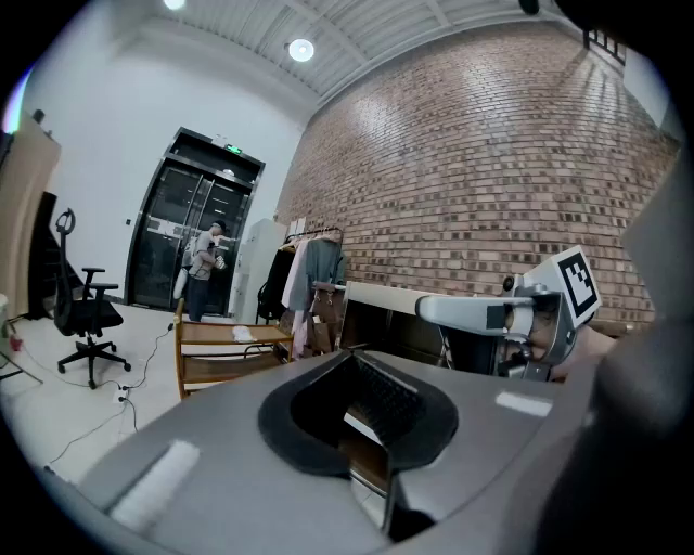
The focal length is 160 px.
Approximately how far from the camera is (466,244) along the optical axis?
853 mm

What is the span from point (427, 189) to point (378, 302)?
1.000 m

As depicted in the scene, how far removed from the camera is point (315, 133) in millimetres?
2858

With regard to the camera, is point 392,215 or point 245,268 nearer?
point 392,215

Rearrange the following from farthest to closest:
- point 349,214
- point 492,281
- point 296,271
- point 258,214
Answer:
point 258,214 → point 349,214 → point 296,271 → point 492,281

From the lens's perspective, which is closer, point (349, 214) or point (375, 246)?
point (375, 246)

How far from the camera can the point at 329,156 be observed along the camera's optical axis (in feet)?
7.116

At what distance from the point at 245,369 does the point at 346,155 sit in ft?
8.060

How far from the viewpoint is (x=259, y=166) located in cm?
288.3

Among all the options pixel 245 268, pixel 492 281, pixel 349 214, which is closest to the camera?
pixel 492 281

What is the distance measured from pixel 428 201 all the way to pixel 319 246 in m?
0.881

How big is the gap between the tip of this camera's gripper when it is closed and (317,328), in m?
0.703

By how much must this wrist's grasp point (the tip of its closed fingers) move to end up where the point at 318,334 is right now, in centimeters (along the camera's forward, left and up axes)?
(65.1, 15.0, -24.0)

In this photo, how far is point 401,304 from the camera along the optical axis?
54.6 cm

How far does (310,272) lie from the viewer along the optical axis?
3.896ft

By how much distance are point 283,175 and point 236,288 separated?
2.725 meters

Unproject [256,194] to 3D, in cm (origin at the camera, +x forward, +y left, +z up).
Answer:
(297.8, 190.5, 166.5)

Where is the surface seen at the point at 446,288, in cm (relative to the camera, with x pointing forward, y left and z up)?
(90.0, -59.4, -9.0)

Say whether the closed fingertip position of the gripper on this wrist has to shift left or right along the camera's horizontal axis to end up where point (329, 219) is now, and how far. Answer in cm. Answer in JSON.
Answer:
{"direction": "left", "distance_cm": 22.1}

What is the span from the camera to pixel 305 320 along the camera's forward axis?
1.271 meters

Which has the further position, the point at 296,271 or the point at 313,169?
the point at 313,169

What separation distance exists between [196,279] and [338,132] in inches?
119.79

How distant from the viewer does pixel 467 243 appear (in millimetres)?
850

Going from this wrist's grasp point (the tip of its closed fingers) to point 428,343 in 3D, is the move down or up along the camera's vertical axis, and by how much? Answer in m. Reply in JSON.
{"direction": "down", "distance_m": 0.338}

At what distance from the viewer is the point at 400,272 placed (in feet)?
3.702

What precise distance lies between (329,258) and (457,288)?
941 millimetres

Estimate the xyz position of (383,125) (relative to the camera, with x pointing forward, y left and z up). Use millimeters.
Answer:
(1499, -416, 1739)
